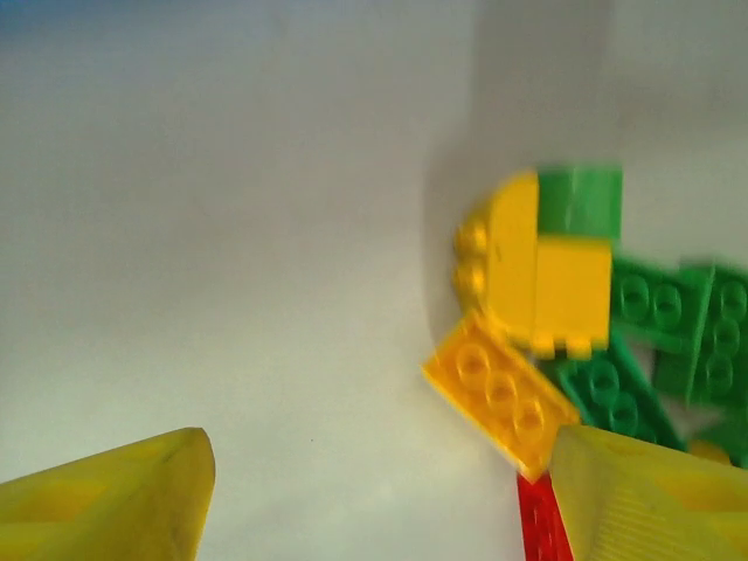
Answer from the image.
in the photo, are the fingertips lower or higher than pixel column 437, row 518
higher
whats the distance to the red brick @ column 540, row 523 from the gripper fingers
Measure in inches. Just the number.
5.4
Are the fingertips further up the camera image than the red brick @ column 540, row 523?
yes
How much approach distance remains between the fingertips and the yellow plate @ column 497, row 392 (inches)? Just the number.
3.0
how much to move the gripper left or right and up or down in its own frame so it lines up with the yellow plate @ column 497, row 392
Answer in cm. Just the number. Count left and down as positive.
[-4.6, 4.7]
